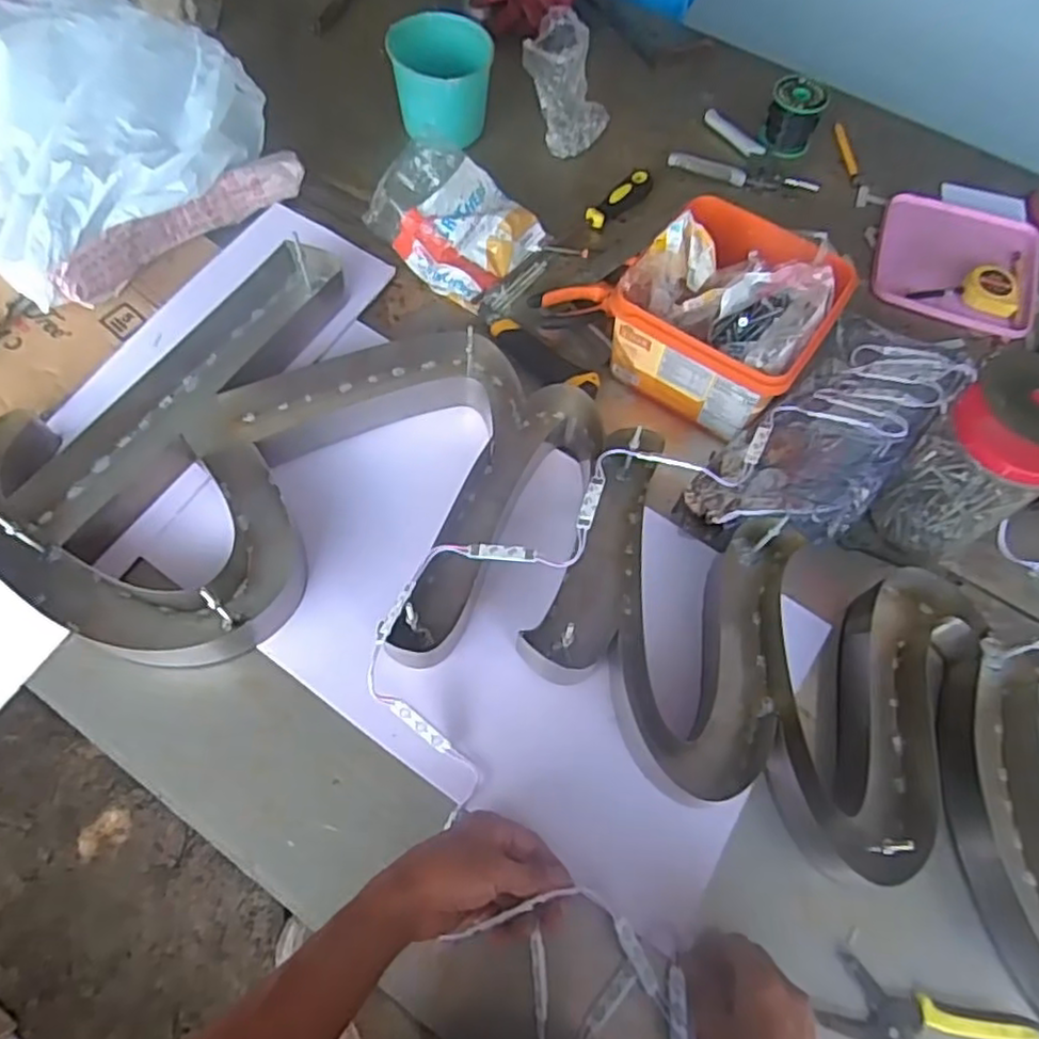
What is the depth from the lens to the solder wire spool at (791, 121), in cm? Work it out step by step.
Edges: (807, 77), (783, 158)
Actual size across the line of sight ≈ 11.1 cm
Apparent size = √((807 − 783)² + (158 − 77)²) = 84 px
Focal length ≈ 710 px
Depth = focal length × actual size / apparent size = 710 × 11.1 / 84 = 93.8 cm
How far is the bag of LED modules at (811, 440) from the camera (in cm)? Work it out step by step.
Edges: (682, 508), (975, 358)
Actual size across the line of sight ≈ 32.0 cm
Apparent size = √((975 − 682)² + (508 − 358)²) = 329 px
Depth = focal length × actual size / apparent size = 710 × 32.0 / 329 = 69.1 cm
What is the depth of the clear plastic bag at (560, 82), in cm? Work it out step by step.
Edges: (548, 10), (582, 153)
Actual size across the line of sight ≈ 18.7 cm
Apparent size = √((582 − 548)² + (153 − 10)²) = 147 px
Depth = focal length × actual size / apparent size = 710 × 18.7 / 147 = 90.3 cm
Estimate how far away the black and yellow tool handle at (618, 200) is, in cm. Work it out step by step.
Edges: (588, 226), (651, 174)
Actual size across the line of sight ≈ 10.2 cm
Apparent size = √((651 − 588)² + (226 − 174)²) = 82 px
Depth = focal length × actual size / apparent size = 710 × 10.2 / 82 = 88.3 cm
